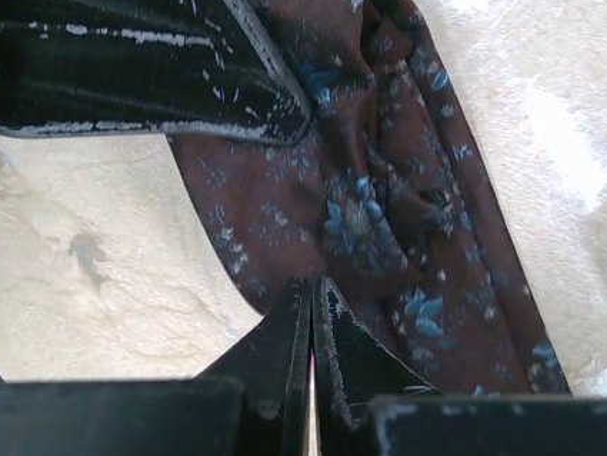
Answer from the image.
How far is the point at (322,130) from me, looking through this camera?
14.1 centimetres
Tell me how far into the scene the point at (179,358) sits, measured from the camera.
21.4 centimetres
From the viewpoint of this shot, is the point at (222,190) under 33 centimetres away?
yes
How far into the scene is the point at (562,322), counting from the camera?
17.4 centimetres
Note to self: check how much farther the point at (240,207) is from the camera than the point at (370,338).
5.1 centimetres
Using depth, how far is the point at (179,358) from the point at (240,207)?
8.9 centimetres
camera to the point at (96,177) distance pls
21.2 centimetres
